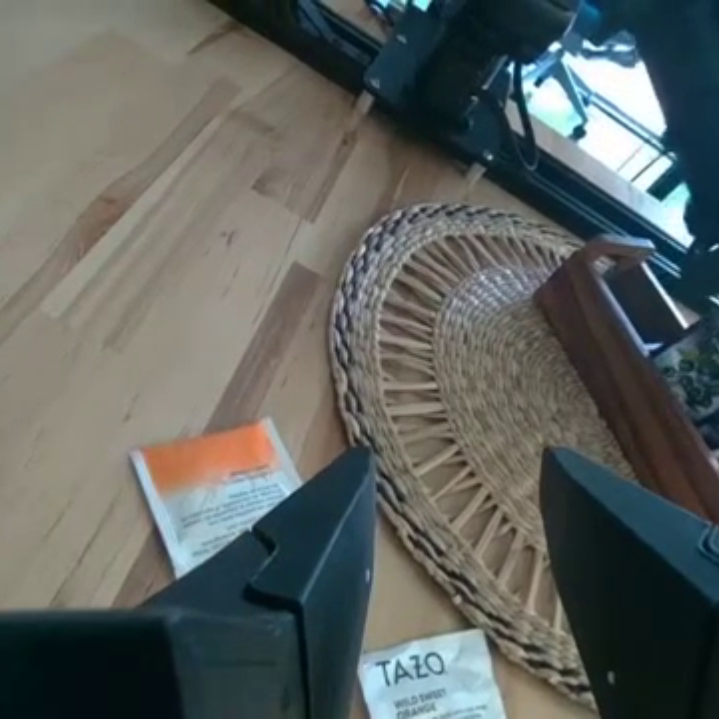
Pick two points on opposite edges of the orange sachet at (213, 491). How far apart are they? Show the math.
Actual span ≈ 6.4 cm
Endpoints: (153, 515), (290, 461)
Span in pixels = √((290 − 153)² + (515 − 461)²) = 147 px
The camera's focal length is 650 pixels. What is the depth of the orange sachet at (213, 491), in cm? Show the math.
Distance = focal length × actual span / span in pixels = 650 × 6.4 / 147 = 28.3 cm
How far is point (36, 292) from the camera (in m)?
0.28
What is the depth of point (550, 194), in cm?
56.9
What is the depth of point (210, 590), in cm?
6.1
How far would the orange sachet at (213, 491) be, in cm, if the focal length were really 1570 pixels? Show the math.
Distance = focal length × actual span / span in pixels = 1570 × 6.4 / 147 = 68.4 cm
